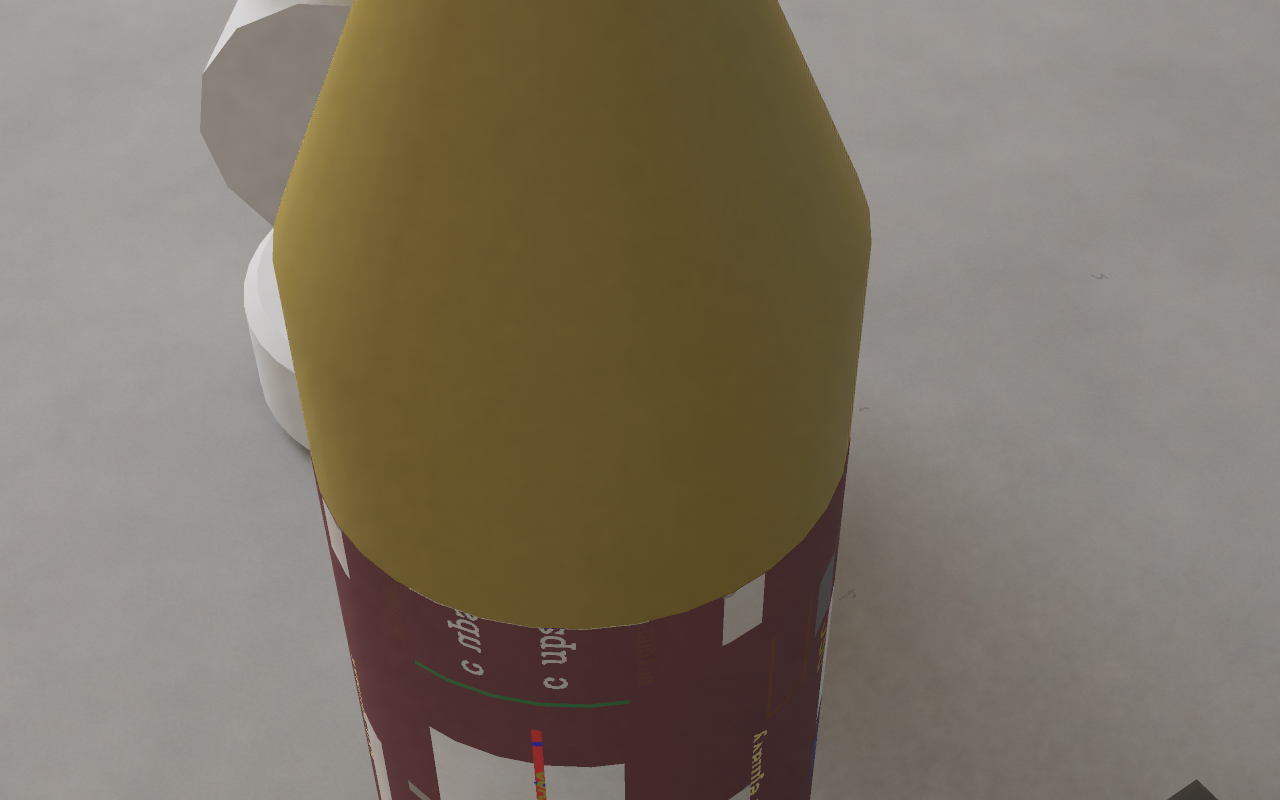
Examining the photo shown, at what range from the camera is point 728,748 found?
0.853ft

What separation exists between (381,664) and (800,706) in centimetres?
6.4

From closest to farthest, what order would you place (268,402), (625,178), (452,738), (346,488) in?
(625,178) < (346,488) < (452,738) < (268,402)

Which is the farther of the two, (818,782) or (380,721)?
(818,782)

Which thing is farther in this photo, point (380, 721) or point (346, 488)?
point (380, 721)

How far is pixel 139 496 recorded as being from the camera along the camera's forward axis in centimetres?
44.7

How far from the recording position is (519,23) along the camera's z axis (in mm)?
187

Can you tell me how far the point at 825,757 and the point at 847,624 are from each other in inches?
1.45

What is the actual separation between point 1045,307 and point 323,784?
9.18 inches

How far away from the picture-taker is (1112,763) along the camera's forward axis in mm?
391

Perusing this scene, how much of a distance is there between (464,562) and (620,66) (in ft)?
0.22

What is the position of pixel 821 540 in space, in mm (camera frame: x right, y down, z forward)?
(25, 19, 247)

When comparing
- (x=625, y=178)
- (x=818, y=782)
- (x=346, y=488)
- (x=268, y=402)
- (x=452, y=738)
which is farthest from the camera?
(x=268, y=402)

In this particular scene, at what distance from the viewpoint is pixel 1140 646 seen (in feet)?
1.35

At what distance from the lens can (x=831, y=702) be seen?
0.40 meters

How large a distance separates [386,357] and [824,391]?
5.4cm

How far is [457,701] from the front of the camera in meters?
0.25

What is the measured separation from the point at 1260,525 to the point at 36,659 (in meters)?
0.29

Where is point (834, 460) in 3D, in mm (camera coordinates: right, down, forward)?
(26, 8, 239)

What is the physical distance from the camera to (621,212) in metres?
0.20

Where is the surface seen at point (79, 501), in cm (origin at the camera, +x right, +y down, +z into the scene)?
(-13.8, 2.5, 44.6)

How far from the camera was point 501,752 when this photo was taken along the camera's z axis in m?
0.25
